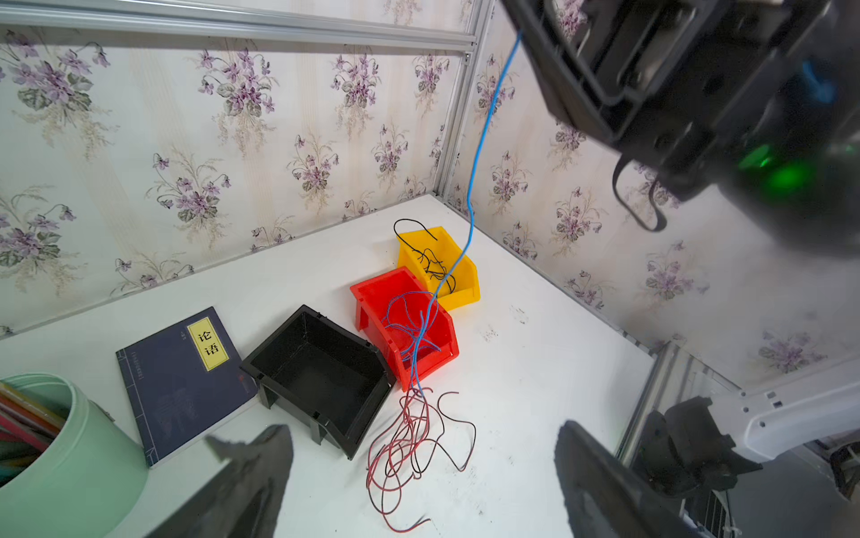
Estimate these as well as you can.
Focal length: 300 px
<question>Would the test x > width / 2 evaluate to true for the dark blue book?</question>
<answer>no</answer>
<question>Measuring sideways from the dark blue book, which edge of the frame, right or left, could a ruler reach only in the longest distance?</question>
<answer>right</answer>
